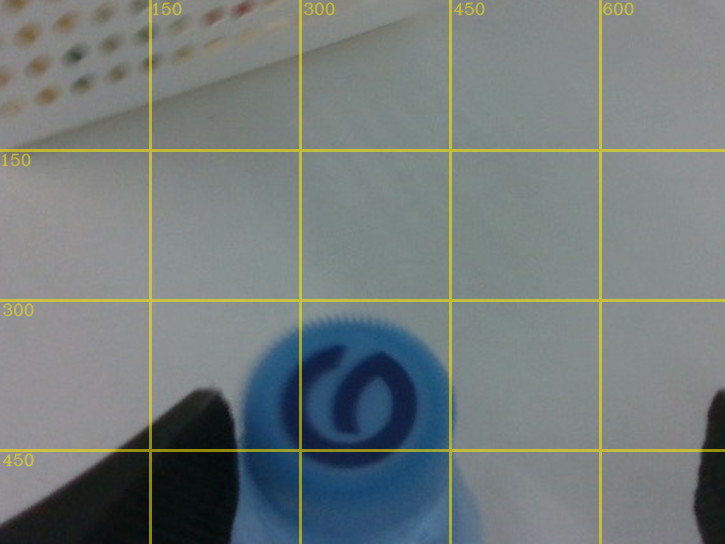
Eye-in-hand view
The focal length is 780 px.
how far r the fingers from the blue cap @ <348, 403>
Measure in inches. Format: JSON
{"value_in": 0.8}
